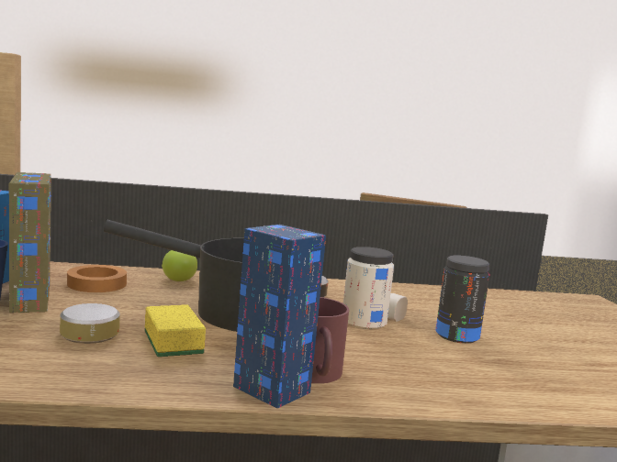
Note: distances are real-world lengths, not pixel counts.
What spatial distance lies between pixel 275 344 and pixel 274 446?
112.0 cm

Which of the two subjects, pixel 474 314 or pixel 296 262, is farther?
pixel 474 314

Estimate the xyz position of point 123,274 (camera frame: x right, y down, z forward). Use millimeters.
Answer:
(-353, 83, 1113)

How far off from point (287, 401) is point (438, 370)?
0.262 meters

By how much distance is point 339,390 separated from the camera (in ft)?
2.530

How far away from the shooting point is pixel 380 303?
1.005 meters

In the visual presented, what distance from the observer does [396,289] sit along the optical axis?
4.231 feet

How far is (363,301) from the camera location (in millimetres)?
1000

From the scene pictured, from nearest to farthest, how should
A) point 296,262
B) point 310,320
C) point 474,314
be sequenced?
point 296,262, point 310,320, point 474,314

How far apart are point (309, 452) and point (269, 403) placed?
3.604 feet

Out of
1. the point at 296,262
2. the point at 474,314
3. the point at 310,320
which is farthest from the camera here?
the point at 474,314

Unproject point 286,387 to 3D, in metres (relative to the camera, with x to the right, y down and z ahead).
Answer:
(-0.026, 0.188, 0.712)

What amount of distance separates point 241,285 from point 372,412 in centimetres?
22.1

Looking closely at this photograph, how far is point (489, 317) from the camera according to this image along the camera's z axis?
3.780 ft

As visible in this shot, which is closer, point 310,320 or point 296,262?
point 296,262

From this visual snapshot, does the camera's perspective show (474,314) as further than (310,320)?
Yes

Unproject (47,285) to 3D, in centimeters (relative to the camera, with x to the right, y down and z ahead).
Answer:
(-42.1, 8.8, 93.6)

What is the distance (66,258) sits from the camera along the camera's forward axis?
5.014 feet

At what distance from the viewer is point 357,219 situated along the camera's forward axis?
5.261 feet

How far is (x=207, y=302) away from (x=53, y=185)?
754 mm

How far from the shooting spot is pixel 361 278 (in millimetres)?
996

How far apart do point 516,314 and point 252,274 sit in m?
0.683

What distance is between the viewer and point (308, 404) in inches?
28.52
